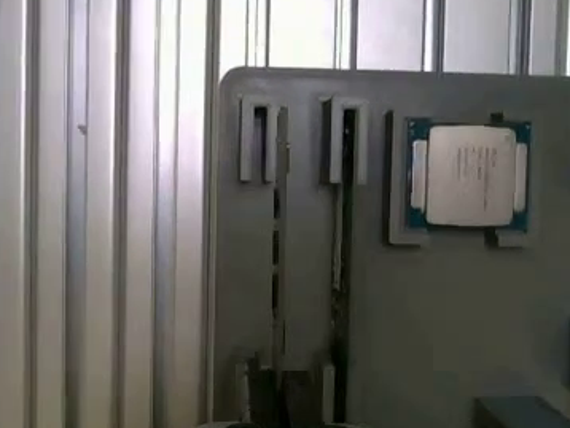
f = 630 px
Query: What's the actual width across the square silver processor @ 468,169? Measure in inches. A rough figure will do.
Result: around 2 inches
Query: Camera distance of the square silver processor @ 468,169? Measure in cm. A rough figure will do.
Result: around 26 centimetres
